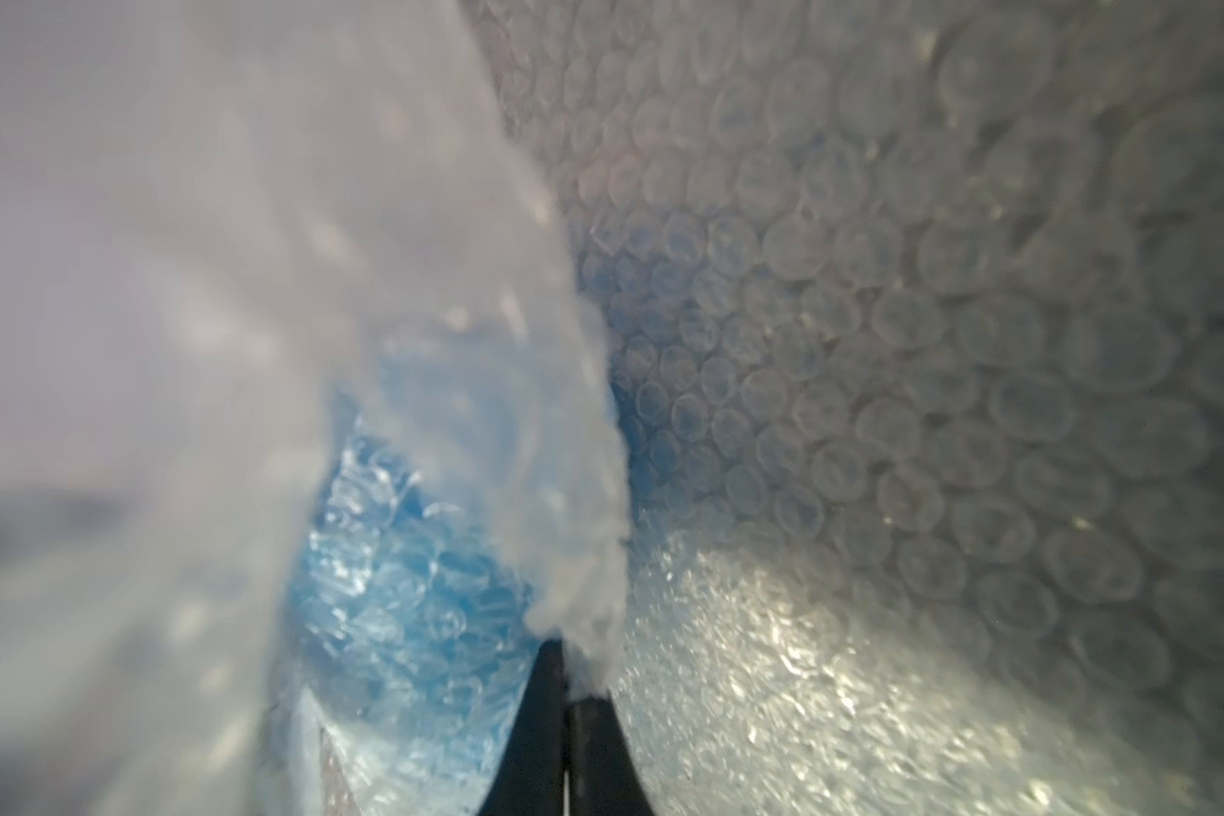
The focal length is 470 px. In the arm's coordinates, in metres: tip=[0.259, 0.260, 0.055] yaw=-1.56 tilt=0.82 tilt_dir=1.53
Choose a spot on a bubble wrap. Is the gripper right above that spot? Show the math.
Bubble wrap: pixel (892, 206)
Going straight down, the gripper lands at: (690, 559)
Offset right in the picture ~ 0.026 m
Offset up in the picture ~ 0.082 m
Picture right, in the arm's axes = (cos(yaw), sin(yaw)) = (cos(-1.56), sin(-1.56)) = (0.011, -1.000)
Picture up, in the arm's axes = (-sin(yaw), cos(yaw)) = (1.000, 0.011)
Move = offset right * picture right + offset up * picture up = 0.026 * (0.011, -1.000) + 0.082 * (1.000, 0.011) = (0.082, -0.025) m
New position = tip + move = (0.259, 0.260) + (0.082, -0.025) = (0.341, 0.235) m
Length of the move = sqrt(0.082**2 + (-0.025)**2) = 0.086 m
Lined up (within 0.02 m)? 0.086 >= 0.02, so no
